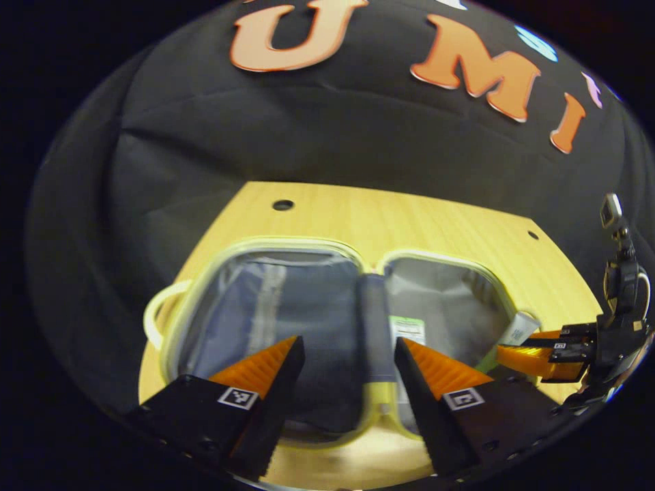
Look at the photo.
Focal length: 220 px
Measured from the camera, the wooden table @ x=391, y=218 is 526mm away.
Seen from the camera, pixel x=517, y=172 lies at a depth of 477mm.
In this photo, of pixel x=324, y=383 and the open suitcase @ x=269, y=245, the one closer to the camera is pixel x=324, y=383.
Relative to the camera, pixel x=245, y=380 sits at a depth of 80mm.
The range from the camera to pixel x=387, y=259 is 312mm.
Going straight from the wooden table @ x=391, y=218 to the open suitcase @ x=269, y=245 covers 325mm.
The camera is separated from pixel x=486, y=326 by 258mm.
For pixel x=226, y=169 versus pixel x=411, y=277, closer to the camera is pixel x=411, y=277.
